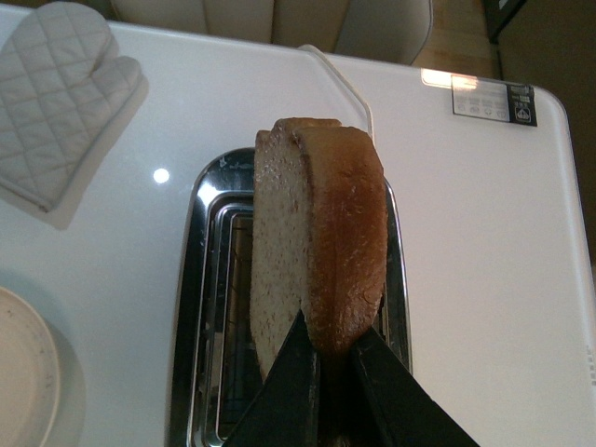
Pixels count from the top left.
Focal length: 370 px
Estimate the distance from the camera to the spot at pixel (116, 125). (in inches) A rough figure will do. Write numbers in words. nineteen inches
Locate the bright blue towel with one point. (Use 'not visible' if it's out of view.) not visible
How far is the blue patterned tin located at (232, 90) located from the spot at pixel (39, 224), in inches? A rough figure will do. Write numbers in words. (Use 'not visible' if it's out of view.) not visible
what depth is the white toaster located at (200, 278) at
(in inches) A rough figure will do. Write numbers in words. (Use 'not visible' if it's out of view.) ten inches
